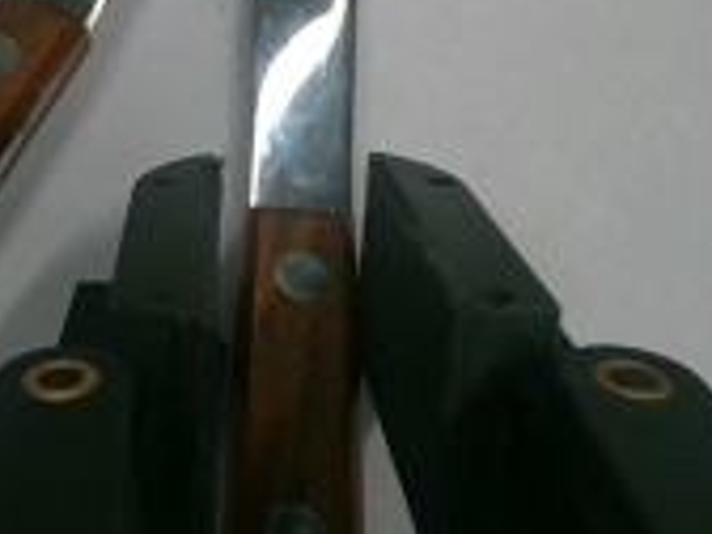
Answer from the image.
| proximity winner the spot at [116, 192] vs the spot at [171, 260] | The spot at [171, 260] |
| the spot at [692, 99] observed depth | 136mm |
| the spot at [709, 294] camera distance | 126mm |
